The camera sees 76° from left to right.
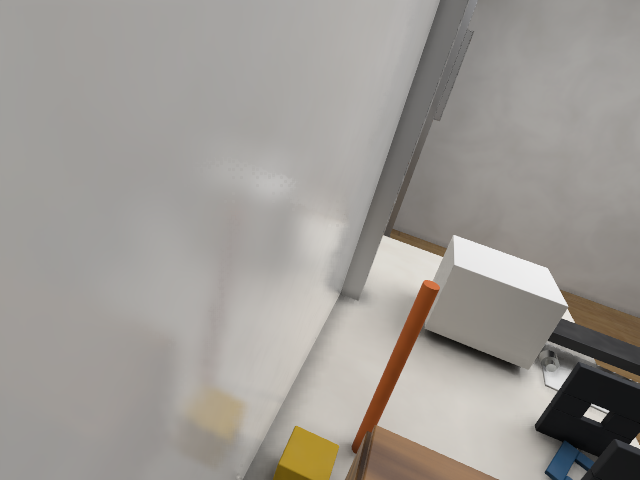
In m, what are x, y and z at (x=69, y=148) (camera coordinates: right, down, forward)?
(-0.049, -0.018, 0.081)

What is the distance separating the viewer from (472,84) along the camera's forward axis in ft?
9.62

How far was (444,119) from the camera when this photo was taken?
10.046 ft

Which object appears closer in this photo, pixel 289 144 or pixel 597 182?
pixel 289 144

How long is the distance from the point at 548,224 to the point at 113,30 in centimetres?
350.5

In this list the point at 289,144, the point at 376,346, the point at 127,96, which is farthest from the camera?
the point at 376,346

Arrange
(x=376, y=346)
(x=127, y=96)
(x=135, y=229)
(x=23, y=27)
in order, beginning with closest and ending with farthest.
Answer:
(x=23, y=27) → (x=127, y=96) → (x=135, y=229) → (x=376, y=346)

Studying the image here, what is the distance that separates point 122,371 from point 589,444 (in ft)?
2.67

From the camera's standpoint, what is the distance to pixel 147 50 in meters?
0.09

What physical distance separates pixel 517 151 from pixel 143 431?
3291 millimetres

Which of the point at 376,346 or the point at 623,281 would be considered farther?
the point at 623,281

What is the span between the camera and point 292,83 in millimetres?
182

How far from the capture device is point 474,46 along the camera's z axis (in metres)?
2.85

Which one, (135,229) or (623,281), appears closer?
(135,229)

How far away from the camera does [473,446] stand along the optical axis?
0.64 meters

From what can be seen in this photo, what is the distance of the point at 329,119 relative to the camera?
0.27 metres

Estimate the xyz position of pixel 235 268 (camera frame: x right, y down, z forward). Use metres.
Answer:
(-0.041, 0.014, 0.199)

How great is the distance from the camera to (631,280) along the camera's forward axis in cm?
307.2

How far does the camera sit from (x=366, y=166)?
21.64 inches

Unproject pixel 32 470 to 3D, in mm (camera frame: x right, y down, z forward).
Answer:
(-74, 60, 106)

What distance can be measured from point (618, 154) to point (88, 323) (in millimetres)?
3498

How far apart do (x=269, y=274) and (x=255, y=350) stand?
0.07 m
